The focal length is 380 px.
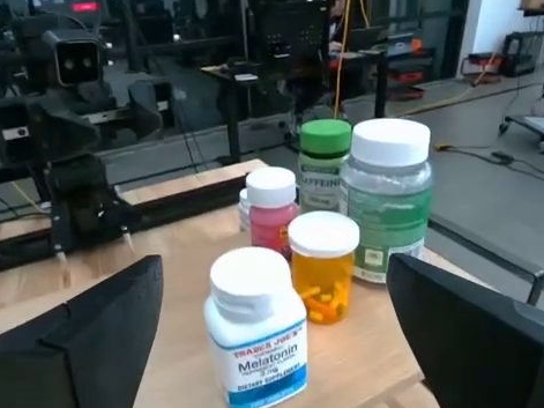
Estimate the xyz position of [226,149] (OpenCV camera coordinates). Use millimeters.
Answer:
(-378, -452, 3107)

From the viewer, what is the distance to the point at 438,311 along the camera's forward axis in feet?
0.277

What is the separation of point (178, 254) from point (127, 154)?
3.116 meters

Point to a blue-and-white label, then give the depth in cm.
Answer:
(268,369), 19.2 cm

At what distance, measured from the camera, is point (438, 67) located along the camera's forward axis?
4408mm

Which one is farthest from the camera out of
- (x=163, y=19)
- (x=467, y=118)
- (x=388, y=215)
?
(x=467, y=118)

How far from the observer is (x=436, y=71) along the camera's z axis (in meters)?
4.416

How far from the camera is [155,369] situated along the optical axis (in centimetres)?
23.3

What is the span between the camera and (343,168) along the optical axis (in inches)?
10.84

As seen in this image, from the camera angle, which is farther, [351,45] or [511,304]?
[351,45]

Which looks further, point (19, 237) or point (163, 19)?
point (163, 19)

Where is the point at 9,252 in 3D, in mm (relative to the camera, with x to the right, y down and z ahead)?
(-418, 77, 566)

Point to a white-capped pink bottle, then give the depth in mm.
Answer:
(270, 213), 286 mm

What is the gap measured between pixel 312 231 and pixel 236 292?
85mm

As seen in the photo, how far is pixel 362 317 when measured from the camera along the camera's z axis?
0.267m

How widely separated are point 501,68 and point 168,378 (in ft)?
16.803

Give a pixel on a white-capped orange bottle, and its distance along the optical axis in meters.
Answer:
(322,266), 0.236 meters

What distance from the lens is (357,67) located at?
8.670 feet

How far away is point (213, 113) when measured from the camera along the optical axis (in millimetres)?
3559

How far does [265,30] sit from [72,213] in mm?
1919

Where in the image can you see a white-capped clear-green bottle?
[390,199]
